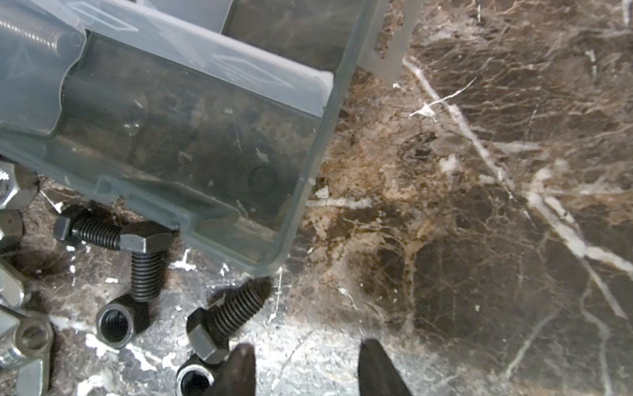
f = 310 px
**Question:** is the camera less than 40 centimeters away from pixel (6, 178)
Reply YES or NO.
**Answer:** YES

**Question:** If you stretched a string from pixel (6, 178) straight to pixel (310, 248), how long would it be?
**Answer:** Approximately 16.9 centimeters.

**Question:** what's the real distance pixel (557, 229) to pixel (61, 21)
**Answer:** I'd say 25.7 centimeters.

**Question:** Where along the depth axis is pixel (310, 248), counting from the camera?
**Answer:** It's about 15.6 centimeters away.

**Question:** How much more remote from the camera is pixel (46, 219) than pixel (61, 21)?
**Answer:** Pixel (46, 219) is farther by 2.2 centimeters.

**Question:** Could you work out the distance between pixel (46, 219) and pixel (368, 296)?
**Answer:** Approximately 18.0 centimeters.

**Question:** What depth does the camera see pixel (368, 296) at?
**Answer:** About 15.3 centimeters from the camera.

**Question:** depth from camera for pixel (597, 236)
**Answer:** Maybe 14.4 centimeters.

